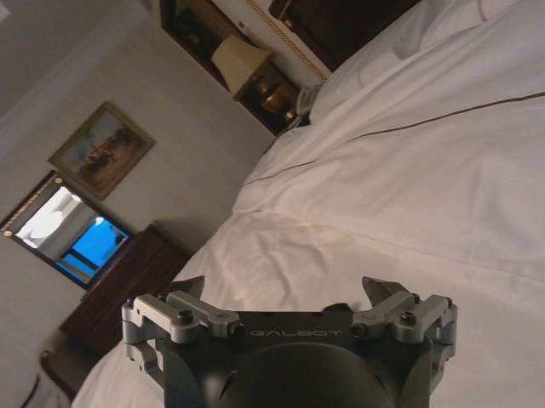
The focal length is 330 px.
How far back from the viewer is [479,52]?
0.451 metres

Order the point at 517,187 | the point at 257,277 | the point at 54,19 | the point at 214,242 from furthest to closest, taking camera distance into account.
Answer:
the point at 54,19 → the point at 214,242 → the point at 257,277 → the point at 517,187

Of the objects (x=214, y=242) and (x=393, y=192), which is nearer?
(x=393, y=192)

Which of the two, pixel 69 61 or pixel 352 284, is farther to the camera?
pixel 69 61

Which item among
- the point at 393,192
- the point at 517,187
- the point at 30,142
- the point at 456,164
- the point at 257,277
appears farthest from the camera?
the point at 30,142

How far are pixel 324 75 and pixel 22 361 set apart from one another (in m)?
3.678

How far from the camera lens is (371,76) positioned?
1244 mm

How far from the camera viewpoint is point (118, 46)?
330.8 cm

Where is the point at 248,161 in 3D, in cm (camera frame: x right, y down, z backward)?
(-22.5, -50.5, -368.2)

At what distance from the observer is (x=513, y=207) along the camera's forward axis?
0.288 m

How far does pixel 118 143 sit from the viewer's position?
332.1 centimetres

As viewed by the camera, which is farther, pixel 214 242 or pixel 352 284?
pixel 214 242

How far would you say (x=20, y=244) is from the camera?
306.4 centimetres

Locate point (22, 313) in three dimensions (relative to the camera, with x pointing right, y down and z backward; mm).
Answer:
(-2317, 1006, -3112)

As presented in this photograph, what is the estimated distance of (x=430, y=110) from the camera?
0.464 metres

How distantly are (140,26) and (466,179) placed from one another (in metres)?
3.827

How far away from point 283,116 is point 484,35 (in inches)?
83.01

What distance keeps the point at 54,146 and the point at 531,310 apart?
3.738 metres

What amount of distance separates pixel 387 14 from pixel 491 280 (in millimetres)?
1518

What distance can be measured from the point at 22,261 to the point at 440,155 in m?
3.745

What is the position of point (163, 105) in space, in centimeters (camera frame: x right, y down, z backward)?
(-108.1, -104.6, -343.1)

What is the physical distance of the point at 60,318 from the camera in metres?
3.197

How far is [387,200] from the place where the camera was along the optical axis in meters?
0.443
